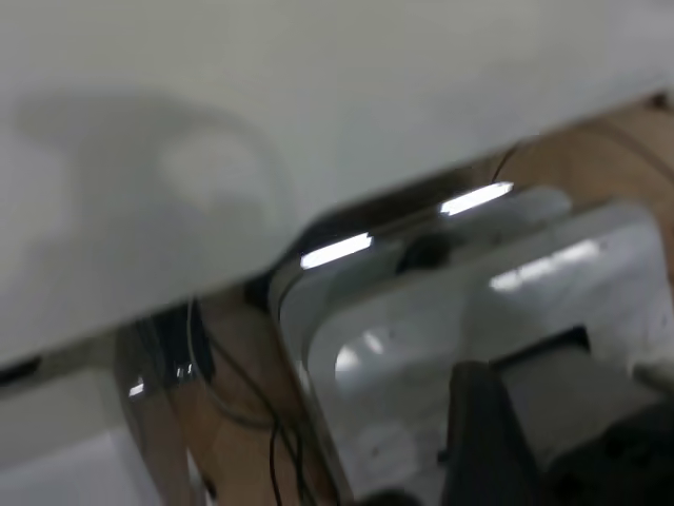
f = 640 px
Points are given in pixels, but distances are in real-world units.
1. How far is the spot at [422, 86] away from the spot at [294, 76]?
I'd say 3.5 inches.
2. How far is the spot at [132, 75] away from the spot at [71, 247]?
I'd say 4.3 inches.
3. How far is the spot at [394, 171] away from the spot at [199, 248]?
I'd say 5.6 inches.
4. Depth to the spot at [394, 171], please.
It's 17.6 inches away.
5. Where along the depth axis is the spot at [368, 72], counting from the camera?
The spot at [368, 72] sits about 16.8 inches away.
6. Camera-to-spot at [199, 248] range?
That's 16.4 inches.
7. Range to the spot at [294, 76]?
It's 16.2 inches away.
